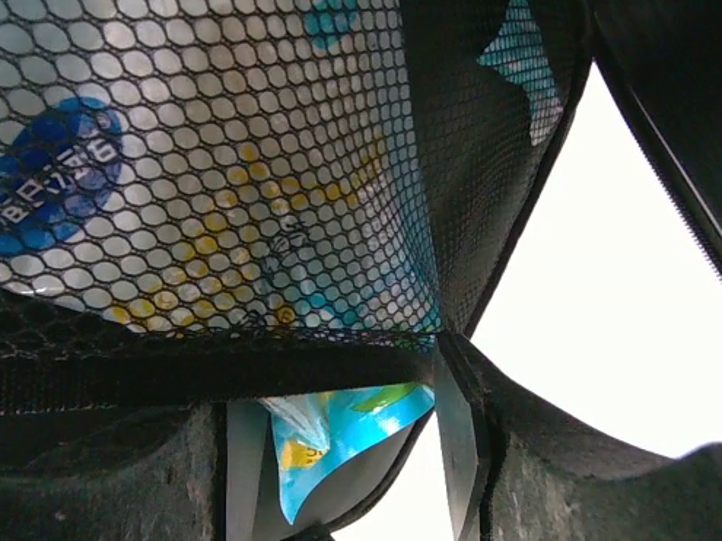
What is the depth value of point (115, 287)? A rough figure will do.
4 inches
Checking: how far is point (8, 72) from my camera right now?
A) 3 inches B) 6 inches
A
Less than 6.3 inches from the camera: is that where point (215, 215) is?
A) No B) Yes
B
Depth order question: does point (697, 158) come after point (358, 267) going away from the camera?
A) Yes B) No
A
